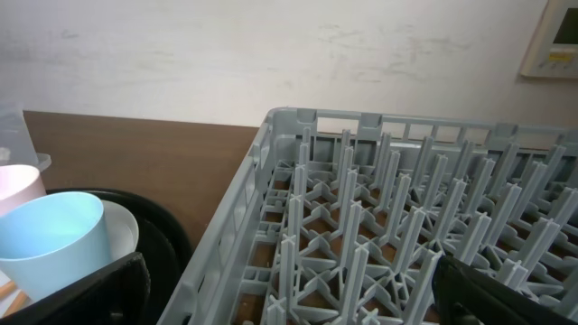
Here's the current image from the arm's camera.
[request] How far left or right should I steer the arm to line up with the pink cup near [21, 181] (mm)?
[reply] 256 mm left
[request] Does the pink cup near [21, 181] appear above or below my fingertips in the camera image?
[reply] above
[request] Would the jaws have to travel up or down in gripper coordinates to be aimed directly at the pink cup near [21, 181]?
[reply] down
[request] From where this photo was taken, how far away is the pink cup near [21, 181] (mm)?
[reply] roughly 279 mm
